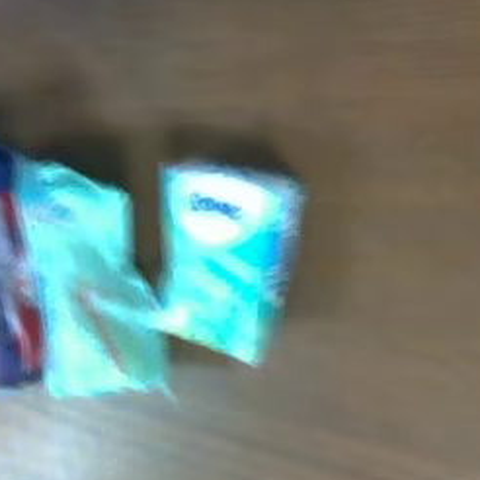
What's the overall length of the green packet @ 106,350 (metres)? Digits only. 0.105
What's the camera's distance to the Kleenex pack @ 233,207 (metres)? Digits only. 0.254
I'm curious how wide the green packet @ 106,350 is. Report lengths in metres. Digits only. 0.048
